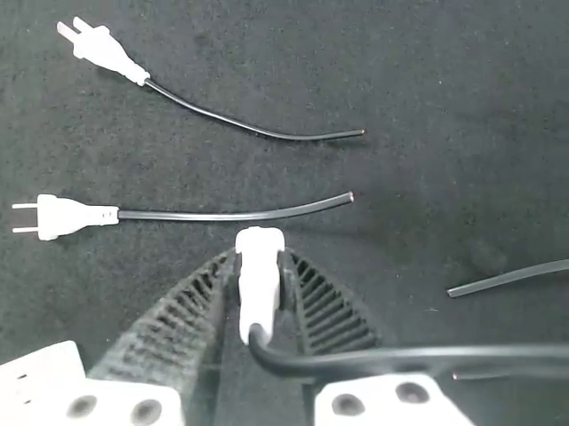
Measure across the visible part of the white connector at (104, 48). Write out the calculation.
Actual size: about 1.8 cm
Opposite edges: (97, 64), (110, 35)
Size in the image = sqrt((110 - 97)^2 + (64 - 35)^2) = 32 px
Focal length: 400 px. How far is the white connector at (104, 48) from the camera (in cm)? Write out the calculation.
Depth = focal length * actual size / size in the image = 400 * 1.8 / 32 = 22.5 cm
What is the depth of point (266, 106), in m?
0.225
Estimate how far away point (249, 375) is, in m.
0.204
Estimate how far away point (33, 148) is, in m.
0.227
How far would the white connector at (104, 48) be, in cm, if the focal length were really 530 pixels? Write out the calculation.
Depth = focal length * actual size / size in the image = 530 * 1.8 / 32 = 29.8 cm
